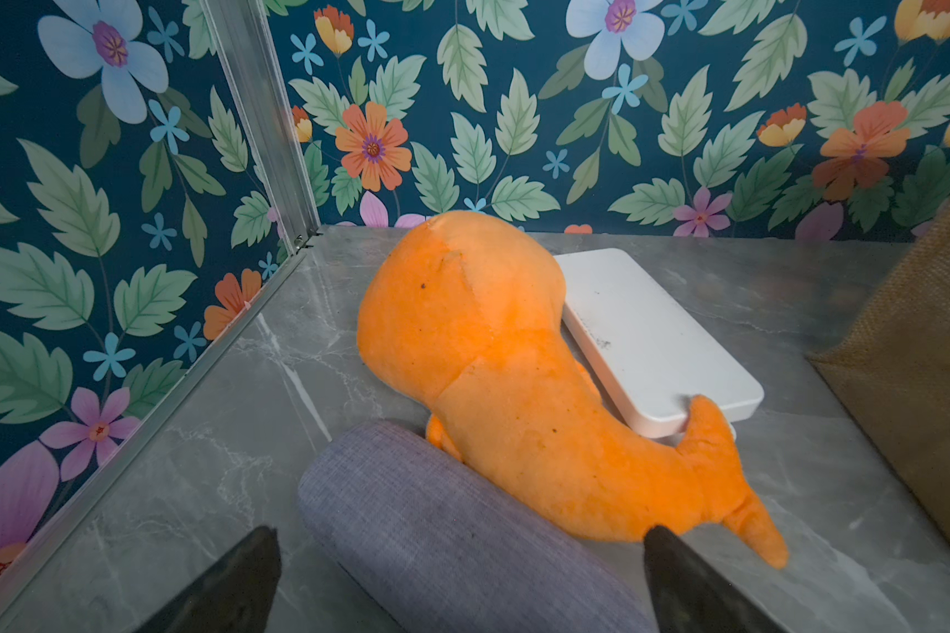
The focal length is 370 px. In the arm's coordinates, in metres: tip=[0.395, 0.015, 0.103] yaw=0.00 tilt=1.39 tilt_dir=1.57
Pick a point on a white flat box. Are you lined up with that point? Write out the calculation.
White flat box: pixel (653, 338)
Going straight down, the gripper lands at: (470, 624)
Offset right in the picture ≈ 0.104 m
Offset up in the picture ≈ 0.116 m
Picture right, in the arm's axes = (cos(yaw), sin(yaw)) = (cos(0.00), sin(0.00)) = (1.000, 0.000)
Picture up, in the arm's axes = (-sin(yaw), cos(yaw)) = (0.000, 1.000)
Move = offset right × picture right + offset up × picture up = 0.104 × (1.000, 0.000) + 0.116 × (0.000, 1.000) = (0.104, 0.116) m
Target = tip + move = (0.395, 0.015) + (0.104, 0.116) = (0.499, 0.131) m
Distance to move = √(0.104² + 0.116²) = 0.156 m
Lined up (within 0.02 m)? 0.156 ≥ 0.02, so no
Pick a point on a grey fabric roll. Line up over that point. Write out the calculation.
Grey fabric roll: pixel (441, 545)
Going straight down, the gripper lands at: (470, 624)
Offset right in the picture ≈ -0.011 m
Offset up in the picture ≈ 0.024 m
Picture right, in the arm's axes = (cos(yaw), sin(yaw)) = (cos(0.00), sin(0.00)) = (1.000, 0.000)
Picture up, in the arm's axes = (-sin(yaw), cos(yaw)) = (0.000, 1.000)
Move = offset right × picture right + offset up × picture up = -0.011 × (1.000, 0.000) + 0.024 × (0.000, 1.000) = (-0.011, 0.024) m
Target = tip + move = (0.395, 0.015) + (-0.011, 0.024) = (0.384, 0.039) m
Distance to move = √((-0.011)² + 0.024²) = 0.026 m
Lined up before the move (within 0.02 m)? 0.026 ≥ 0.02, so no
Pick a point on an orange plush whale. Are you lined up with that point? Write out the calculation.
Orange plush whale: pixel (500, 374)
Going straight down, the gripper lands at: (470, 624)
Offset right in the picture ≈ 0.015 m
Offset up in the picture ≈ 0.084 m
Picture right, in the arm's axes = (cos(yaw), sin(yaw)) = (cos(0.00), sin(0.00)) = (1.000, 0.000)
Picture up, in the arm's axes = (-sin(yaw), cos(yaw)) = (0.000, 1.000)
Move = offset right × picture right + offset up × picture up = 0.015 × (1.000, 0.000) + 0.084 × (0.000, 1.000) = (0.015, 0.084) m
Target = tip + move = (0.395, 0.015) + (0.015, 0.084) = (0.410, 0.099) m
Distance to move = √(0.015² + 0.084²) = 0.085 m
Lined up (within 0.02 m)? 0.085 ≥ 0.02, so no
